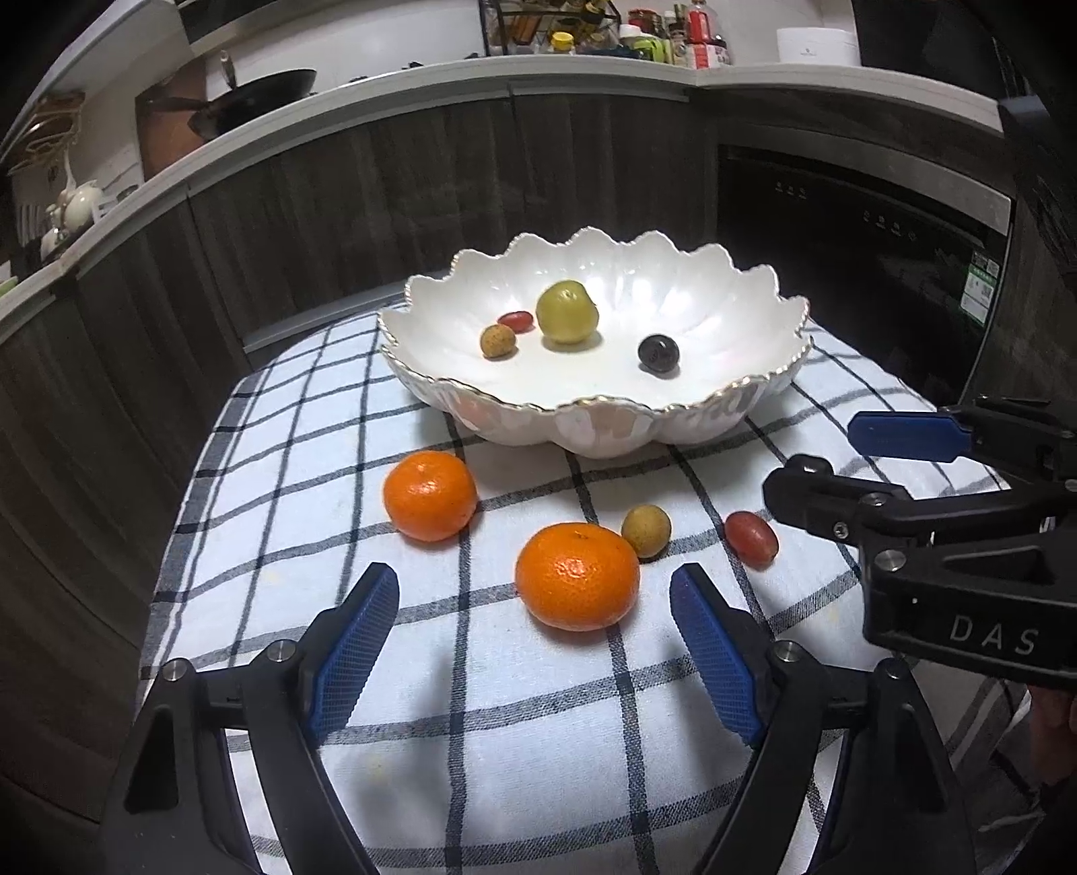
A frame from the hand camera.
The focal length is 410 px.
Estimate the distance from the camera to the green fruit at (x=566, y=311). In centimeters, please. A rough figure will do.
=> The green fruit at (x=566, y=311) sits about 28 cm away.
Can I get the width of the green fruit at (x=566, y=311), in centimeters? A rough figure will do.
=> Looks like 4 cm.
